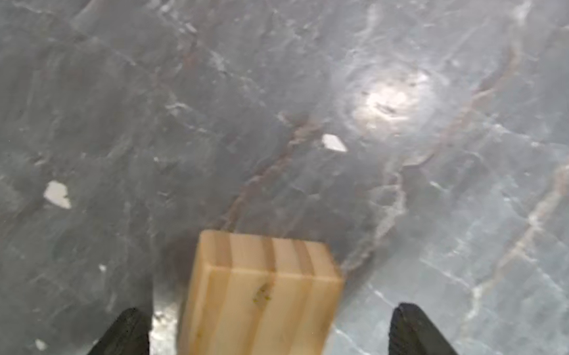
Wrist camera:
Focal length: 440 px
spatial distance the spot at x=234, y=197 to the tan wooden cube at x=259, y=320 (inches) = 0.9
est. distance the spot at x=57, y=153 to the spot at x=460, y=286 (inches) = 4.1
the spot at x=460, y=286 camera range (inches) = 4.9
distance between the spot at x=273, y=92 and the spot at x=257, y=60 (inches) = 0.3
